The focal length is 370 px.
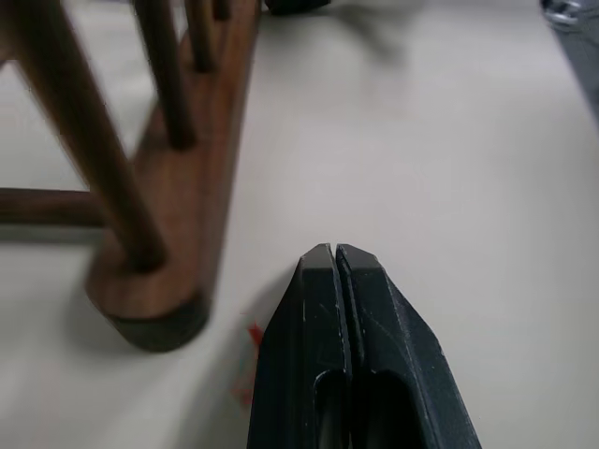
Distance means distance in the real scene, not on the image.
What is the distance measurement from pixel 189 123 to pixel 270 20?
0.108m

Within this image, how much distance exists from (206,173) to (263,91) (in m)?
0.063

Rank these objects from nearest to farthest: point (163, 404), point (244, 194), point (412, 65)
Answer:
point (163, 404) → point (244, 194) → point (412, 65)

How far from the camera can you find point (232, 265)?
102 millimetres

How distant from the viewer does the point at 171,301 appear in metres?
0.074

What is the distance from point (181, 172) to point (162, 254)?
0.087ft

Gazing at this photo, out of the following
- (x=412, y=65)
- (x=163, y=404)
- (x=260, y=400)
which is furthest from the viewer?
(x=412, y=65)

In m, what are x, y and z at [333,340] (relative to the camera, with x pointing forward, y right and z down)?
(0.062, 0.006, 0.019)

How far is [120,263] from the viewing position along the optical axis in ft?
0.257

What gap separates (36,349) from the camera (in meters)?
0.085

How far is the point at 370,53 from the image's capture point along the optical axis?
0.540 feet

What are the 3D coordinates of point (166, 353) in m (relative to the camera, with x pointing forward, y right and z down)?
(0.088, -0.032, 0.031)

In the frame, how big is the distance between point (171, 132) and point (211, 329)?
5.2 centimetres

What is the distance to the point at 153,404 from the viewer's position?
8.1 centimetres

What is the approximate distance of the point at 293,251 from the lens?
0.105 m

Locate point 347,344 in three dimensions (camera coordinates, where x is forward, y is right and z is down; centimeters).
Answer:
(6.3, 0.8, 2.0)

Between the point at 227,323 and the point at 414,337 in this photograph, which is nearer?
the point at 414,337

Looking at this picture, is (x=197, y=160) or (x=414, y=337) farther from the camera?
(x=197, y=160)

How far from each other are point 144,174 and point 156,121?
2.0cm

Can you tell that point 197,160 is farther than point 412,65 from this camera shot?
No

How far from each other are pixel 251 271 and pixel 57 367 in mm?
50

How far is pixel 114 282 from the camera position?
0.256ft

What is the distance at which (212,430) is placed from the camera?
7.9 cm
